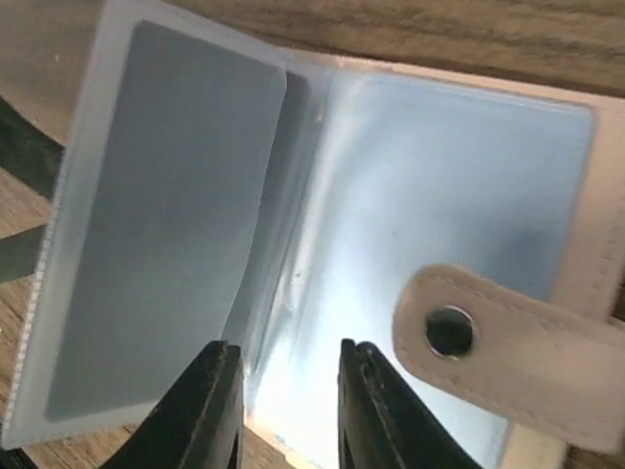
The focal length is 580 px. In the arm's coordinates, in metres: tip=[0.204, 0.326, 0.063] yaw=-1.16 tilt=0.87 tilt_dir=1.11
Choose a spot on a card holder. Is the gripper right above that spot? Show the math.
Card holder: pixel (256, 193)
Spot straight below the gripper: (420, 348)
Gap right in the picture: about -0.037 m
Gap up in the picture: about 0.038 m
Picture right, in the arm's axes = (cos(yaw), sin(yaw)) = (cos(-1.16), sin(-1.16)) = (0.399, -0.917)
Picture up, in the arm's axes = (-sin(yaw), cos(yaw)) = (0.917, 0.399)
Move = gap right * picture right + gap up * picture up = -0.037 * (0.399, -0.917) + 0.038 * (0.917, 0.399) = (0.020, 0.049) m
New position = tip + move = (0.204, 0.326) + (0.020, 0.049) = (0.224, 0.375) m
Length of the move = sqrt(0.020^2 + 0.049^2) = 0.053 m
Lined up (within 0.02 m)? 0.053 >= 0.02, so no
